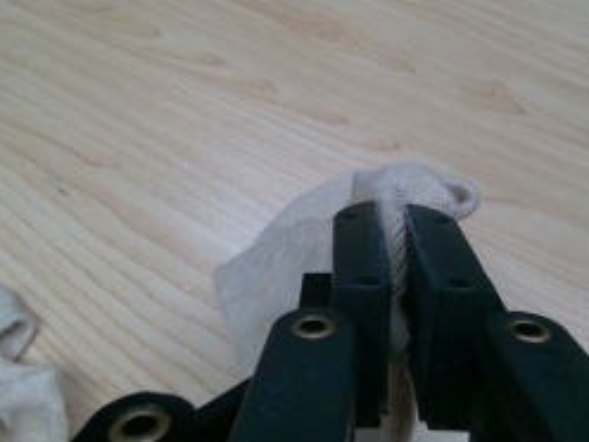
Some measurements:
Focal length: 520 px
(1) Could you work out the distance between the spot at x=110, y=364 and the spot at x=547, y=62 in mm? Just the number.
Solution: 287
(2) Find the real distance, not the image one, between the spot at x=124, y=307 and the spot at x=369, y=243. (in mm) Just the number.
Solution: 162
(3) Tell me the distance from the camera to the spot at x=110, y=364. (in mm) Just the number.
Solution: 211
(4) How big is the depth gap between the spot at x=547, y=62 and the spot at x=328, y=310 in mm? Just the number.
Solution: 225
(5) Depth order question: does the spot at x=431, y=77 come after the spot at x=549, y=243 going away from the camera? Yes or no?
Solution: Yes
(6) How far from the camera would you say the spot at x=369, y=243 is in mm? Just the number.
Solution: 90
